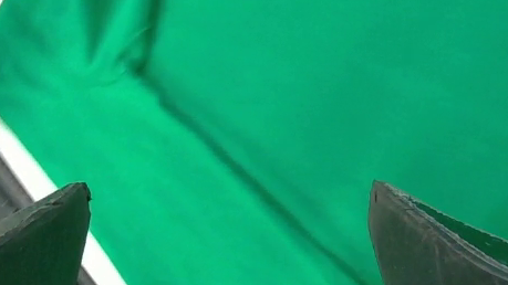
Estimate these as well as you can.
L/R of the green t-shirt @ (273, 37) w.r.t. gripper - right
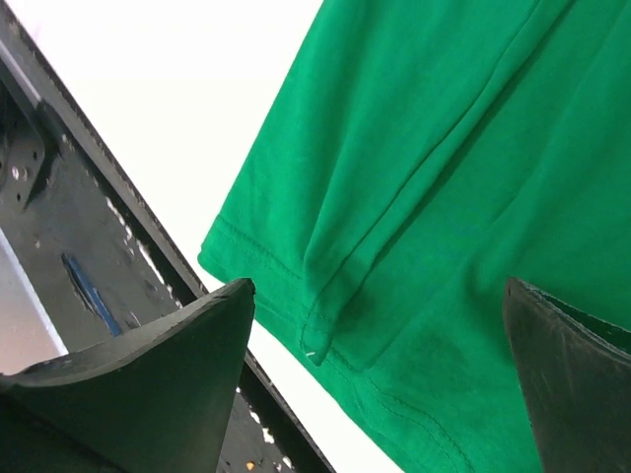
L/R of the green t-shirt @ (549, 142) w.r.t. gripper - right
